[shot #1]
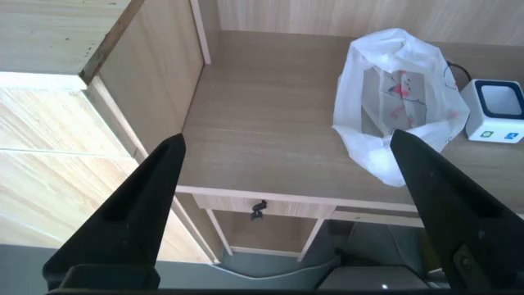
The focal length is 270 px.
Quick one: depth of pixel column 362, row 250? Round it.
109cm.
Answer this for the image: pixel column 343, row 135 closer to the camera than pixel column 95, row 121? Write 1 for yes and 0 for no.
0
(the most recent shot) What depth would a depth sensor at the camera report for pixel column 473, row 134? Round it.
52cm.
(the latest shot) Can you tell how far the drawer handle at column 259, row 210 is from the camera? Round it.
52cm.
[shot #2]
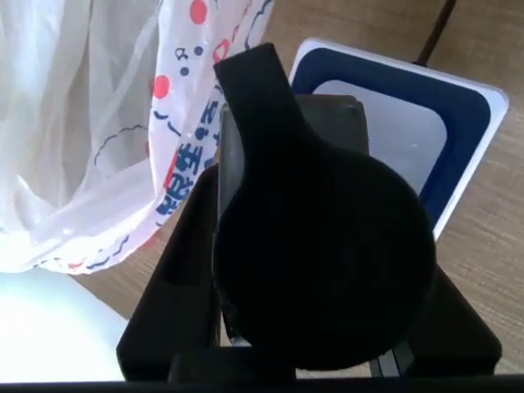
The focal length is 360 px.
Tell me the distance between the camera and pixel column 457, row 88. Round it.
15cm.
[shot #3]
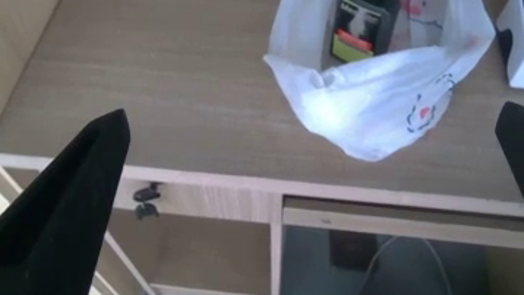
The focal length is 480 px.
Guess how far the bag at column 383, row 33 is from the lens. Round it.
52cm.
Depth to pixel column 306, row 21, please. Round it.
55cm.
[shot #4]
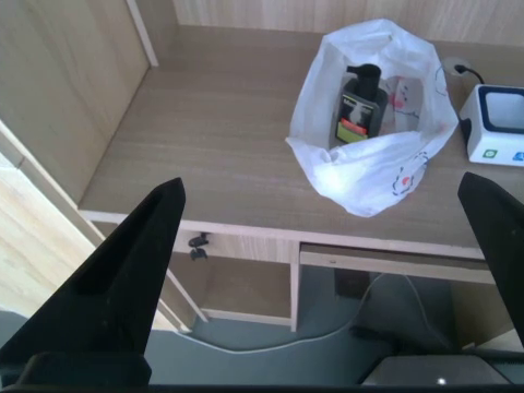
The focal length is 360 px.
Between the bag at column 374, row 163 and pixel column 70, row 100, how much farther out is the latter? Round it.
7cm.
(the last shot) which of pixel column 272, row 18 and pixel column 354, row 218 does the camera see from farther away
Pixel column 272, row 18.
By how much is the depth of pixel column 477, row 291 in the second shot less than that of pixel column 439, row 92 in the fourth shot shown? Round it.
32cm.
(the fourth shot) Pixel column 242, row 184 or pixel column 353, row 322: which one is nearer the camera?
Pixel column 242, row 184.
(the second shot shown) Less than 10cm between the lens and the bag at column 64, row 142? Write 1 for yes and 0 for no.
0
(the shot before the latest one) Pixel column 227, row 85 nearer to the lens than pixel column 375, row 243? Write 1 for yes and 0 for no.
1
